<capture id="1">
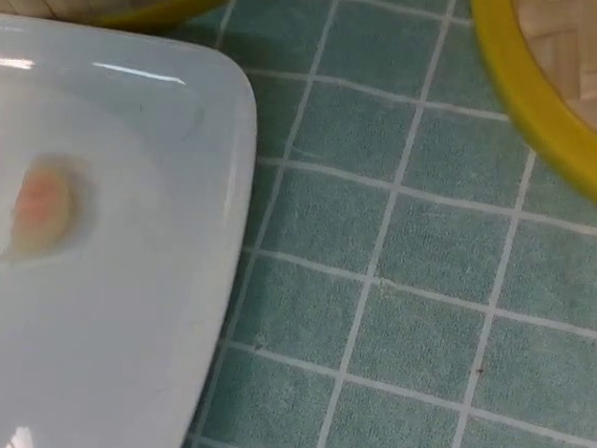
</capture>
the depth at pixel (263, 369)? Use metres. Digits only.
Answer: 0.366
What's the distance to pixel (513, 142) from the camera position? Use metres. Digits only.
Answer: 0.384
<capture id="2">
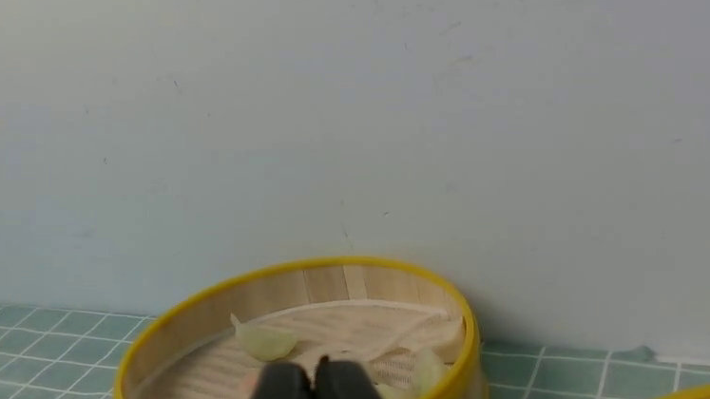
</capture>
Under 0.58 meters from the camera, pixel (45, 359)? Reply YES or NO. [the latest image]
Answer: NO
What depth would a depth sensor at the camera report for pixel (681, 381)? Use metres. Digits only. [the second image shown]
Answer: 0.613
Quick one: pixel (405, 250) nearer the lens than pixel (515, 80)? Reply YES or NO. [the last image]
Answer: NO
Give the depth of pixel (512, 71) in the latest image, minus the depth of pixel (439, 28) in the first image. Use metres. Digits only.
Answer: 0.198
